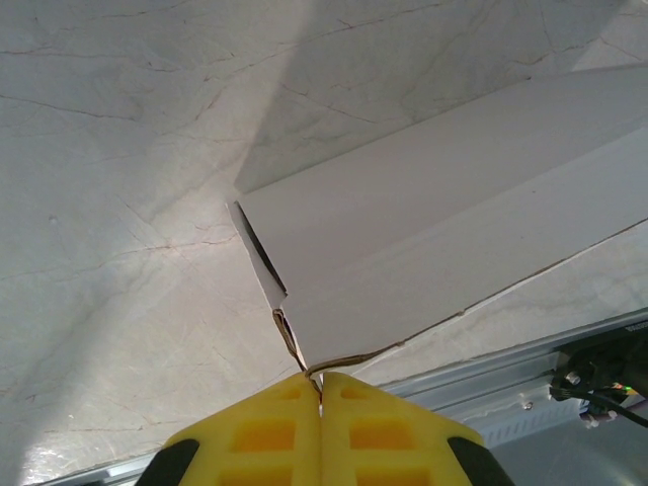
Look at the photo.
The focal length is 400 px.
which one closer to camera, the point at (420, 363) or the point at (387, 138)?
The point at (387, 138).

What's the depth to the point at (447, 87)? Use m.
~0.228 m.

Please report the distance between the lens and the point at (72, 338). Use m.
~0.219 m.

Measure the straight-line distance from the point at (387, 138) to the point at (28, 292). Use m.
~0.206 m.

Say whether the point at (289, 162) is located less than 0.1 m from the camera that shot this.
No.

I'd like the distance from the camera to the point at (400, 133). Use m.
~0.223 m.

